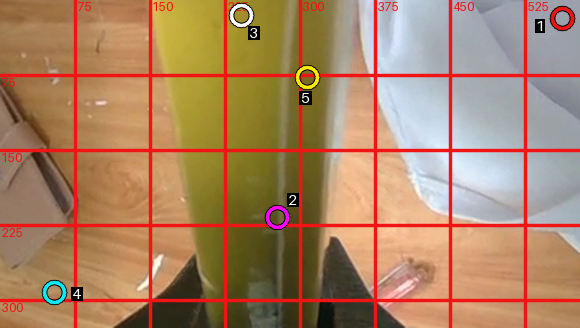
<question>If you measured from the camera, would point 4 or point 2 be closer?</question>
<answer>point 2</answer>
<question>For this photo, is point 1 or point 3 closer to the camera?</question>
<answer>point 3</answer>
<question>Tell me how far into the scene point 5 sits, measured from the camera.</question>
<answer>63 mm</answer>
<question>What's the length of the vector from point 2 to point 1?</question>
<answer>226 mm</answer>
